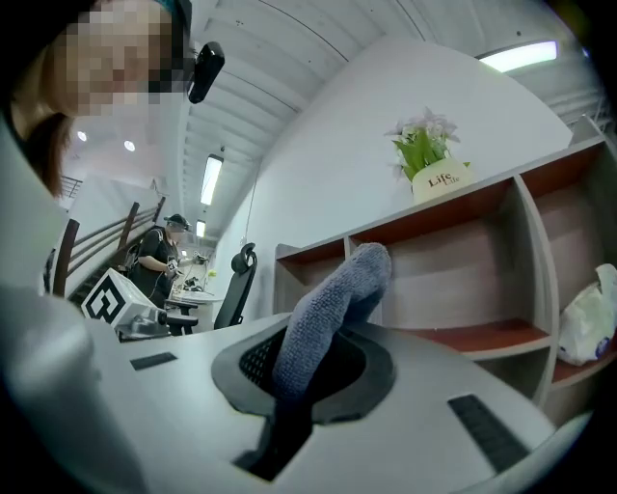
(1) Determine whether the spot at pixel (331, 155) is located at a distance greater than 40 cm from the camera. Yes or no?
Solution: Yes.
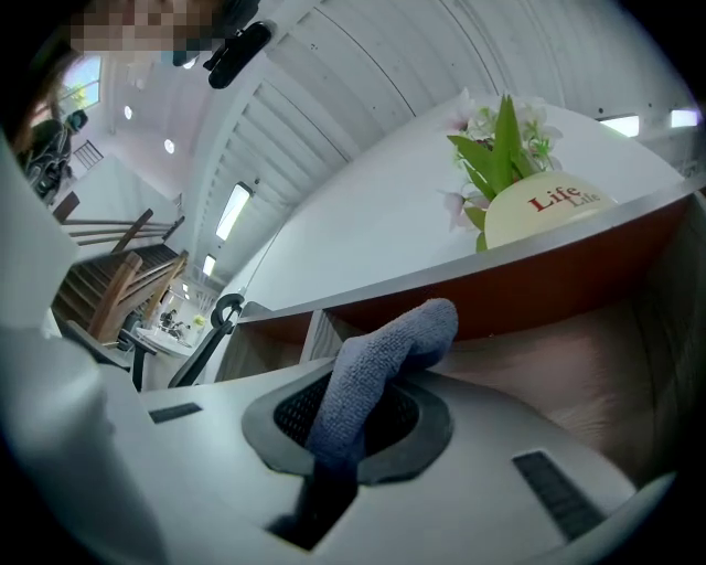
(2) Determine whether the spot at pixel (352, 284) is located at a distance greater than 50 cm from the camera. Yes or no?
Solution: No.
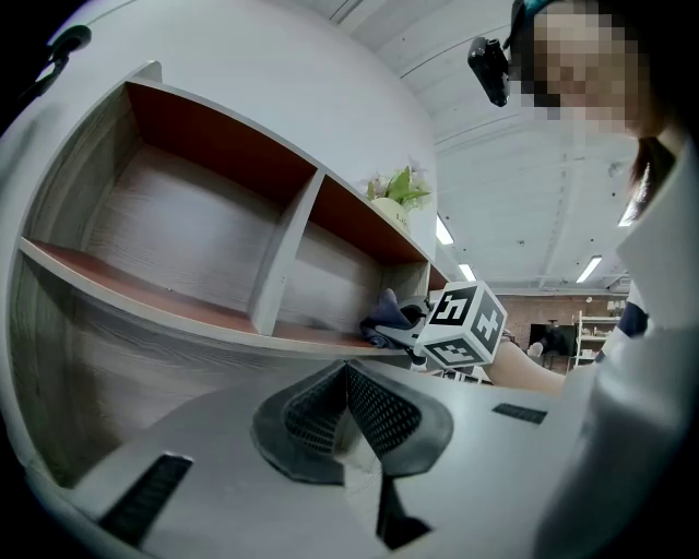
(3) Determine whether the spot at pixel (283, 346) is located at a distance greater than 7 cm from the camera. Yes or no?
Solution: Yes.
